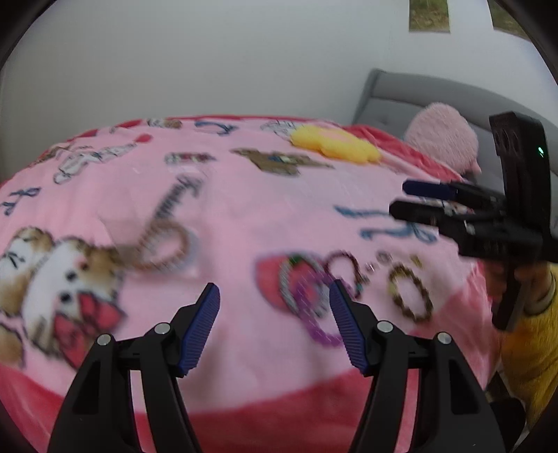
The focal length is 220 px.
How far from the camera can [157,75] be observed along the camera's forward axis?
842 mm

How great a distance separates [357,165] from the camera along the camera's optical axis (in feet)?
1.815

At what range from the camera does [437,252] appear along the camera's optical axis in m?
0.276

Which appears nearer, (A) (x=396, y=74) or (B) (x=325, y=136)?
(B) (x=325, y=136)

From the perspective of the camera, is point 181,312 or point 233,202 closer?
point 181,312

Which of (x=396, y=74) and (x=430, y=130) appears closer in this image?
(x=430, y=130)

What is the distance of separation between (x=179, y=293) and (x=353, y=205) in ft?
0.996

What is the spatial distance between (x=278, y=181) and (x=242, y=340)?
0.942 ft

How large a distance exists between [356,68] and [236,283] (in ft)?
5.582

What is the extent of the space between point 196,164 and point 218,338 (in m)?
0.340

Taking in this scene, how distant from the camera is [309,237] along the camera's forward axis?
25.7 cm

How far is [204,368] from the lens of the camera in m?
0.123

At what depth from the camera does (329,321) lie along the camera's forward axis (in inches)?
6.60

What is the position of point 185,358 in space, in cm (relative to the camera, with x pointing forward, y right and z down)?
(6.4, -3.3, 4.6)

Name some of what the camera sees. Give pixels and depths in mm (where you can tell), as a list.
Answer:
- dark bead bracelet (344, 268)
- brown bead bracelet (164, 244)
- clear plastic tray (190, 256)
- brown-gold bracelet (412, 293)
- grey headboard (419, 94): 874 mm
- pink fluffy pillow (443, 134): 660 mm

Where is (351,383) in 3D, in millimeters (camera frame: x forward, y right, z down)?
(129, 59, 117)

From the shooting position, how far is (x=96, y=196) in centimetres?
24.8

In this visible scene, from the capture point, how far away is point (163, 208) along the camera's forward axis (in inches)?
10.04
